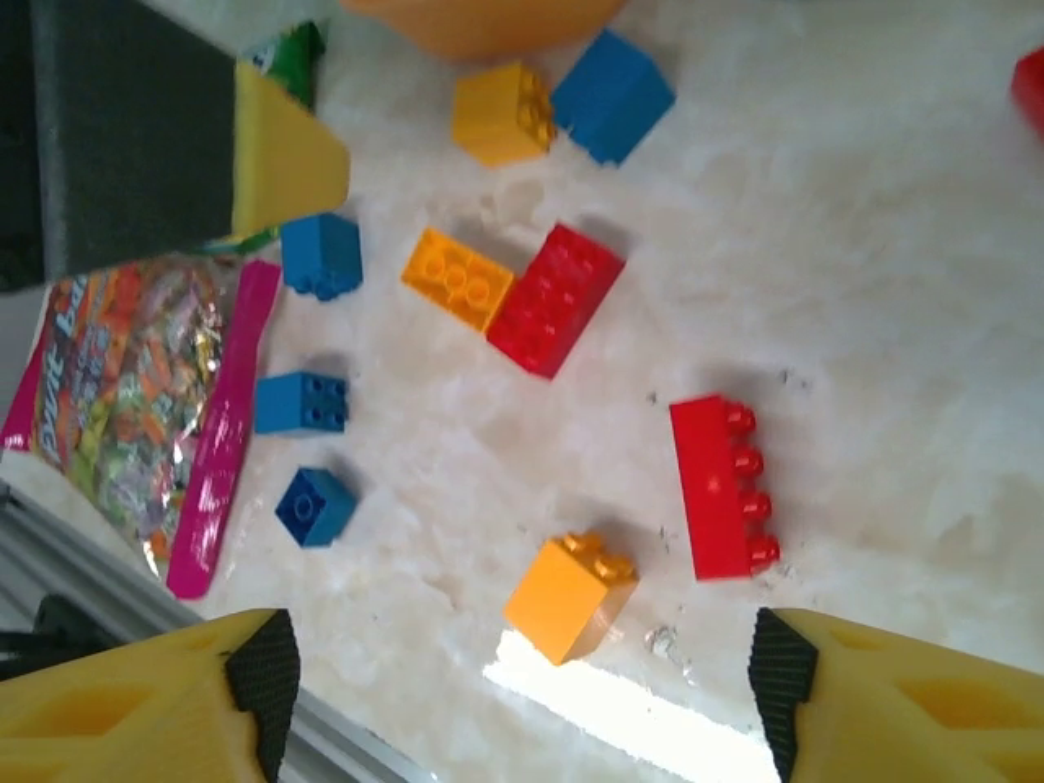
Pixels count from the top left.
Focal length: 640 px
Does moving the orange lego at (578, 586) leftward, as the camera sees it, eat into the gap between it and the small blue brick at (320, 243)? Yes.
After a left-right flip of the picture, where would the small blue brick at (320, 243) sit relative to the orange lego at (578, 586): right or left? Right.
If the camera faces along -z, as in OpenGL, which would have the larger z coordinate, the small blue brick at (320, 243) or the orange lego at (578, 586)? The orange lego.
